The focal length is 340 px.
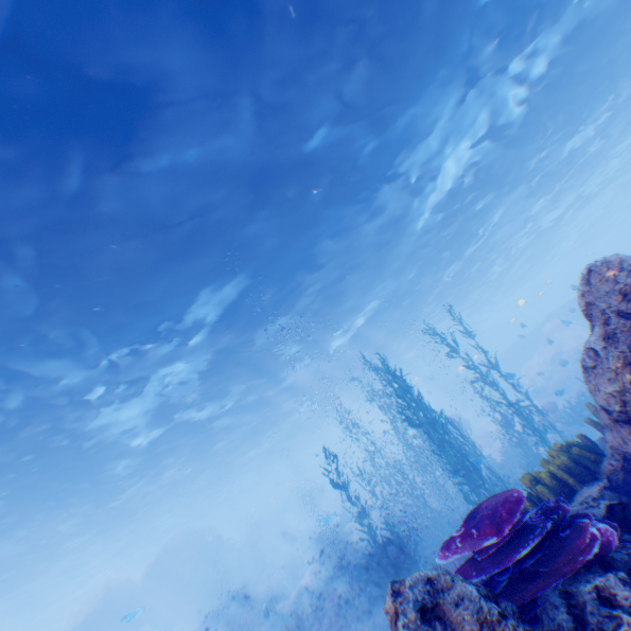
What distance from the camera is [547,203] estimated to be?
91.2ft

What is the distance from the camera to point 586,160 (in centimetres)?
2529

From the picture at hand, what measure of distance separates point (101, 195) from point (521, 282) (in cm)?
5339

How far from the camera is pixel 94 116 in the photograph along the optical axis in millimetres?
6941

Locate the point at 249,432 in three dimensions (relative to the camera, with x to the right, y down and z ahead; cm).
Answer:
(-600, 1060, 3064)

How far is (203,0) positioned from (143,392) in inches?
579

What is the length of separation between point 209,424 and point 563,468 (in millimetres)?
22476

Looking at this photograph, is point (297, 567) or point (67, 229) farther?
point (297, 567)

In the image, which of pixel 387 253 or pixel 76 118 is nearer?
pixel 76 118

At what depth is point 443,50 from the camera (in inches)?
417

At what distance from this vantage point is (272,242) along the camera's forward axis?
42.2ft

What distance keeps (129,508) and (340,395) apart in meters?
23.0

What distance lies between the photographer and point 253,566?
34031mm

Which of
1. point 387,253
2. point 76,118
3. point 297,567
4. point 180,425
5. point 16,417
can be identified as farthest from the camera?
point 297,567

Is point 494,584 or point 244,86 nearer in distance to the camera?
point 494,584

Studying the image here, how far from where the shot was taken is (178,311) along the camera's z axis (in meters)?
12.9

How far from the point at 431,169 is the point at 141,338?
14000 millimetres

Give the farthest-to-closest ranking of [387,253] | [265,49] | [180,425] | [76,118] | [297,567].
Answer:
1. [297,567]
2. [180,425]
3. [387,253]
4. [265,49]
5. [76,118]

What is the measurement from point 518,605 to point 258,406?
25.1m

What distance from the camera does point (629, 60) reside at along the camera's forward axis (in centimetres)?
1750

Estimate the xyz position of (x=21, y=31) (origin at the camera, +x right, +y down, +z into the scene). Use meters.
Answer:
(-4.83, -4.67, 5.56)

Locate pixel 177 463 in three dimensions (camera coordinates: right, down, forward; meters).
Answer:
(-10.81, 11.62, 26.32)

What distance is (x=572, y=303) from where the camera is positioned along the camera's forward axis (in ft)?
122
